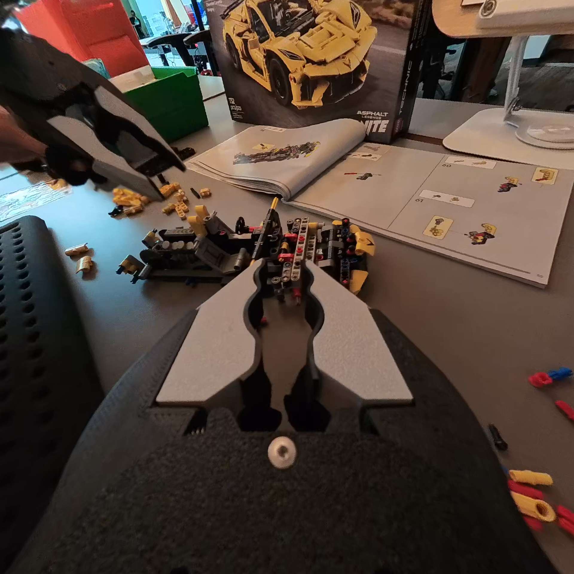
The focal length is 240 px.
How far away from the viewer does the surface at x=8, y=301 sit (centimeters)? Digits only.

24.0

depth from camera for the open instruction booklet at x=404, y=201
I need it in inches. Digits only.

11.0

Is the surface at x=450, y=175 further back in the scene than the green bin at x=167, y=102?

no

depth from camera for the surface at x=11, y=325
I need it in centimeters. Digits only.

21.9

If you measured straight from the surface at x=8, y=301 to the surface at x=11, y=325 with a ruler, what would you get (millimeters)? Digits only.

39

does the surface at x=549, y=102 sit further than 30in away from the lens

yes

